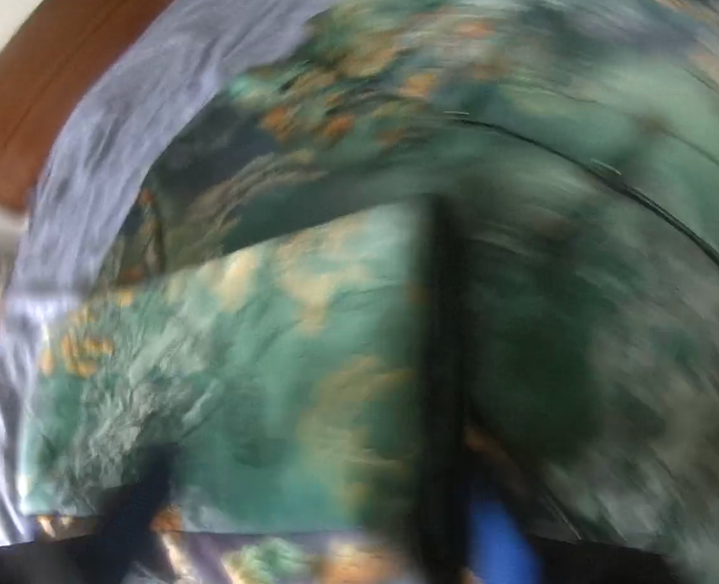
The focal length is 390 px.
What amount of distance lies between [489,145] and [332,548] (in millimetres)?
167

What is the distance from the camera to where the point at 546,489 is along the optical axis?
0.088 meters

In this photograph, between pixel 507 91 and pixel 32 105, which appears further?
pixel 32 105

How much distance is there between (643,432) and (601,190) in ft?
0.291

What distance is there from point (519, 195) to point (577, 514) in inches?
4.40

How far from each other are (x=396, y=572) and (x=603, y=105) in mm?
191

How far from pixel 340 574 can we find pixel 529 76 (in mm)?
224

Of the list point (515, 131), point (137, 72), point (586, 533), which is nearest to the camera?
point (586, 533)

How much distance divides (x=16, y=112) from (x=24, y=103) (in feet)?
0.180

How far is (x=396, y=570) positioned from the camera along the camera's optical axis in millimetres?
67

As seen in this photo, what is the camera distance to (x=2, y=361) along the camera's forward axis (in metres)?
0.482

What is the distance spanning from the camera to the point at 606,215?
0.121 meters

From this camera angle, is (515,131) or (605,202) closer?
(605,202)

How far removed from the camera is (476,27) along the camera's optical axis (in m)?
0.218

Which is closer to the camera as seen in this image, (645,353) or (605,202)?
(645,353)

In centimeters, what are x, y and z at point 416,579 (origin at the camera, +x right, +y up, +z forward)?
(1.4, -6.0, 6.6)

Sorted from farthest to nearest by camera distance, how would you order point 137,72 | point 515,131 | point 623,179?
point 137,72
point 515,131
point 623,179

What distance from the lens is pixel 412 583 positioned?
2.61 inches

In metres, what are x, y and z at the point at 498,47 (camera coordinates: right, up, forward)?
(0.088, 0.150, 0.196)

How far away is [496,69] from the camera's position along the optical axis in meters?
0.188

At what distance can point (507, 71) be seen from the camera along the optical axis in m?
0.182

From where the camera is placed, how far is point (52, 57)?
3.503ft

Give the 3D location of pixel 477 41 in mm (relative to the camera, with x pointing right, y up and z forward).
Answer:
(80, 164, 210)
